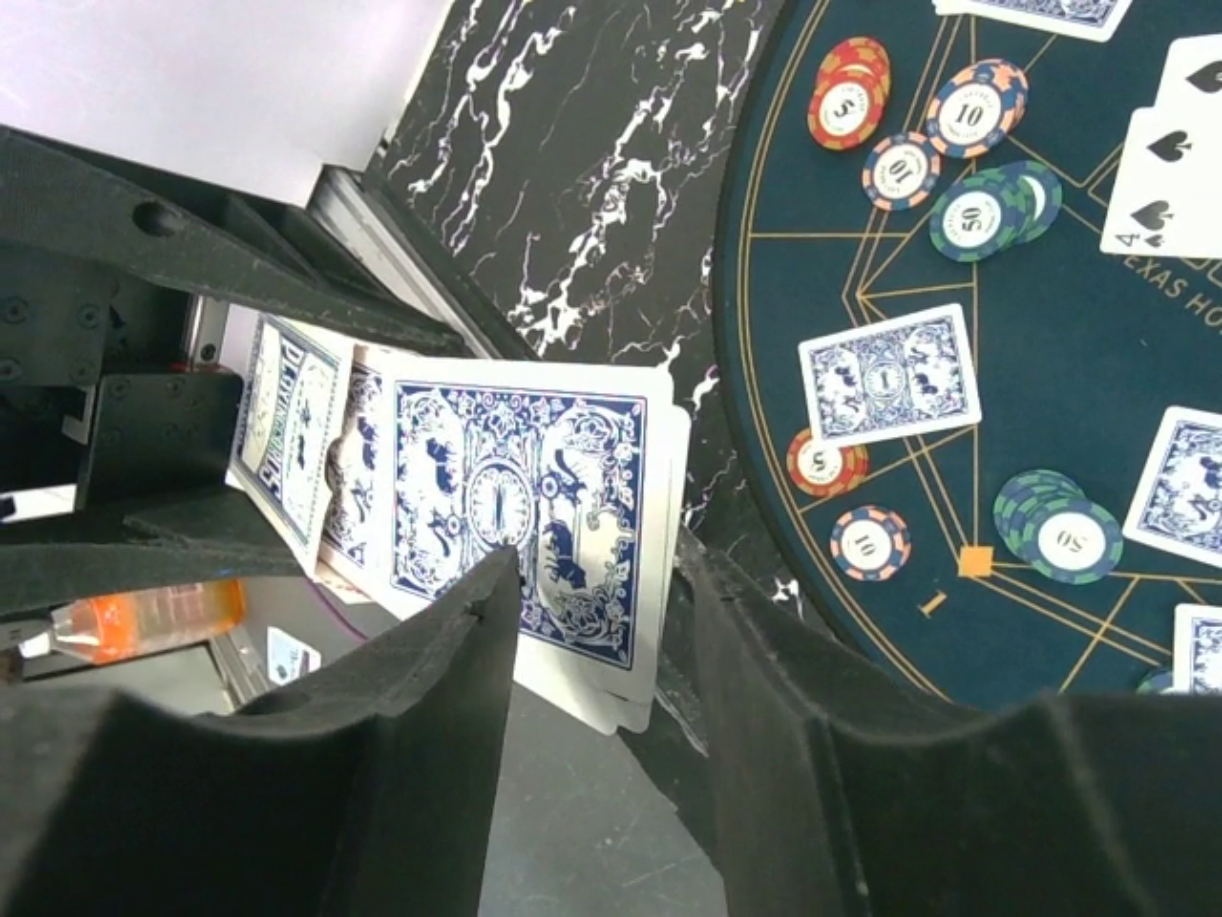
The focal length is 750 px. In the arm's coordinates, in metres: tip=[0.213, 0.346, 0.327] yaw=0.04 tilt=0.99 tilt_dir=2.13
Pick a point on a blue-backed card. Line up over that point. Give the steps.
Blue-backed card: pixel (298, 363)
Where the gripper would land: (604, 565)
Gap right in the image ≈ -0.111 m
Gap up in the image ≈ 0.045 m
Image right, in the arm's axes = (cos(yaw), sin(yaw)) = (cos(0.04), sin(0.04)) = (0.999, 0.040)
Image up, in the arm's axes = (-sin(yaw), cos(yaw)) = (-0.040, 0.999)
Move = gap right × image right + gap up × image up = -0.111 × (0.999, 0.040) + 0.045 × (-0.040, 0.999) = (-0.113, 0.041) m
Goal = tip + move = (0.213, 0.346) + (-0.113, 0.041) = (0.100, 0.387) m
Distance to move = √((-0.113)² + 0.041²) = 0.120 m
Lined up before the move (within 0.02 m)? 0.120 ≥ 0.02, so no
